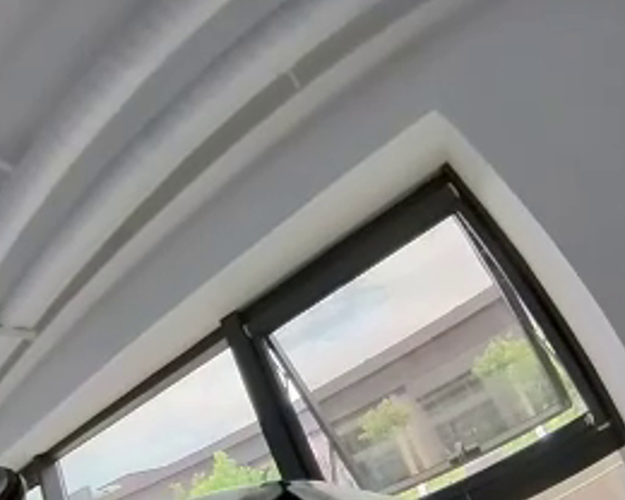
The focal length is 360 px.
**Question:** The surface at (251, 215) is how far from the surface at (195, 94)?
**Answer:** 13 in

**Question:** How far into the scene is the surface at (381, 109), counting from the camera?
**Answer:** 35 in

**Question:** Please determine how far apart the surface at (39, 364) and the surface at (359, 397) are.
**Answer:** 52 in

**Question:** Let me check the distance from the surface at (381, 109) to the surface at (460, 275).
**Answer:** 21 in

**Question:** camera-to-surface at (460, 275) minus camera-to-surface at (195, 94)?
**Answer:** 12 in

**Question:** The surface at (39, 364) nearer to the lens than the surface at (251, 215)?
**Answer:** Nope

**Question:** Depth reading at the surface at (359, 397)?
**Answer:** 42 in

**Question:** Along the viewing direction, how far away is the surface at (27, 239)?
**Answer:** 35 in

